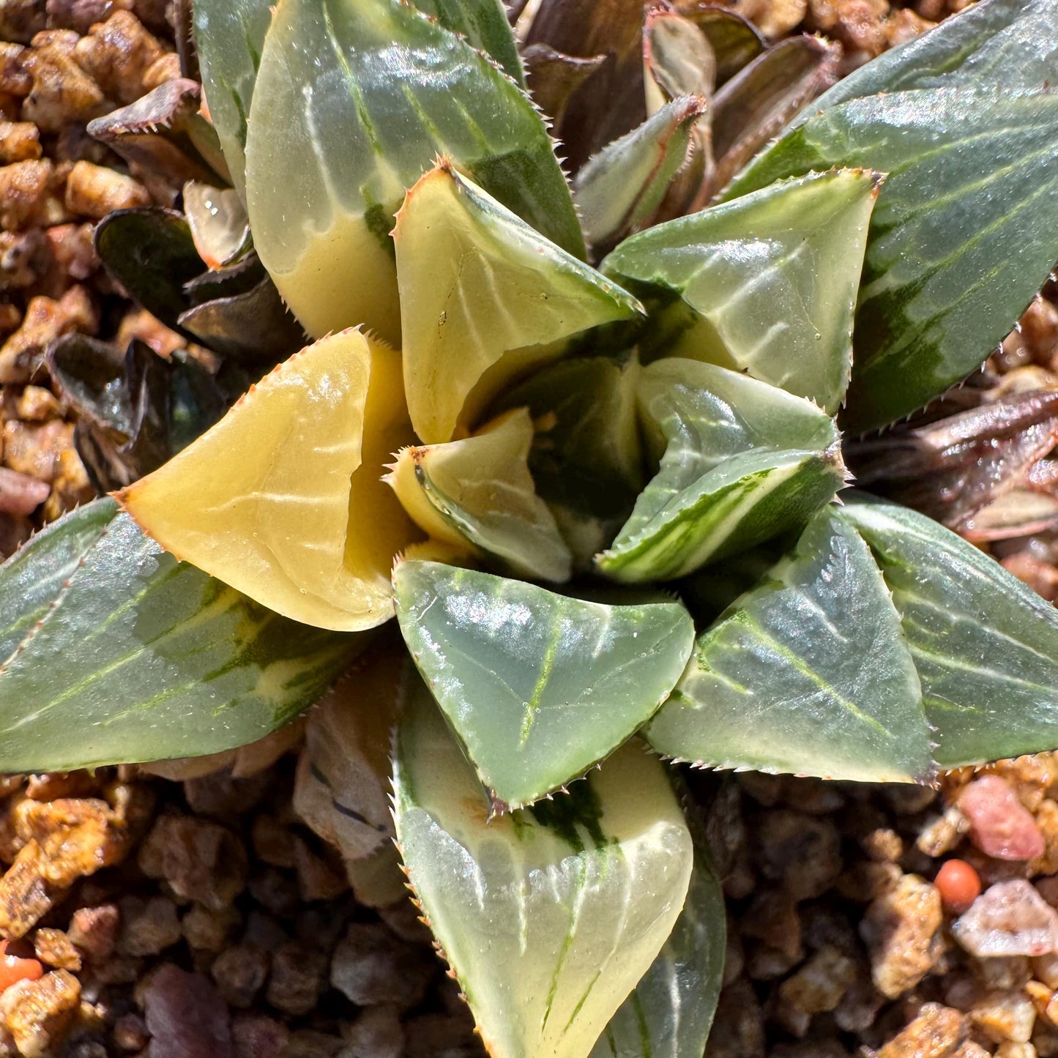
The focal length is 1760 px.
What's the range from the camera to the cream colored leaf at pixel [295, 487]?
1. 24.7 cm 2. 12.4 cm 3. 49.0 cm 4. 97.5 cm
2.

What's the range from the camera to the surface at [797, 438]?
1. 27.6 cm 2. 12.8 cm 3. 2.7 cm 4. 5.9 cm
2.

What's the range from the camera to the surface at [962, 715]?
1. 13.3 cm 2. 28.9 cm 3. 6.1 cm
1.

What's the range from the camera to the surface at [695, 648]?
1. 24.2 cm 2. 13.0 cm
2.

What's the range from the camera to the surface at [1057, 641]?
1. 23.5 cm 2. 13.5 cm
2.

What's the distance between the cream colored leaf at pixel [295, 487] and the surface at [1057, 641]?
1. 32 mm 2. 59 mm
2.

